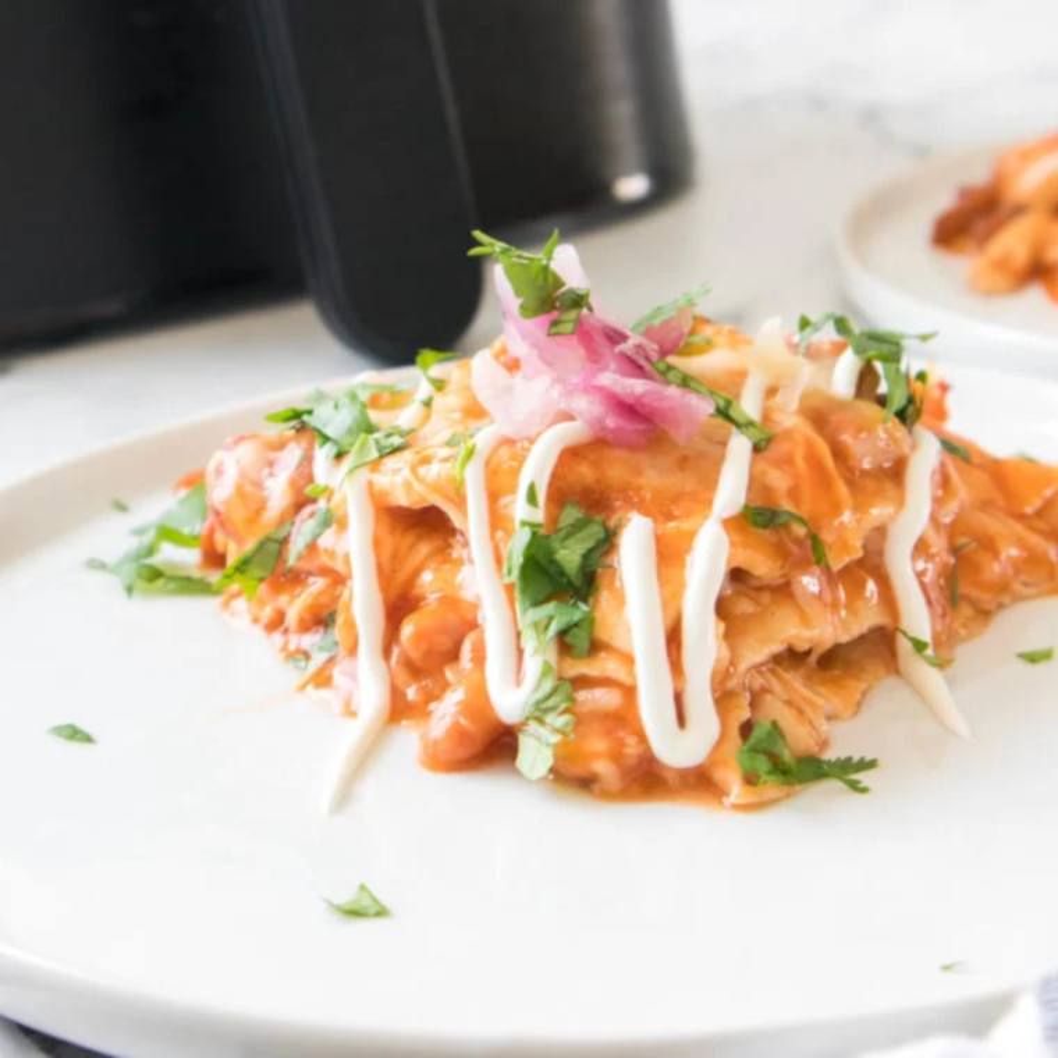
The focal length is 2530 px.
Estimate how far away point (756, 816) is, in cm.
42.9
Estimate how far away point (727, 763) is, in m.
0.44
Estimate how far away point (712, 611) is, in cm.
44.2
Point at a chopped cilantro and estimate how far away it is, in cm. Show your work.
Pixel: (557, 578)
Edge pixels: (540, 652), (568, 503)
Span in pixels = √((568 − 540)² + (652 − 503)²) = 152 px
True span ≈ 2.7 cm
Depth = focal length × true span ÷ span in pixels = 2530 × 2.7 ÷ 152 = 44.9 cm
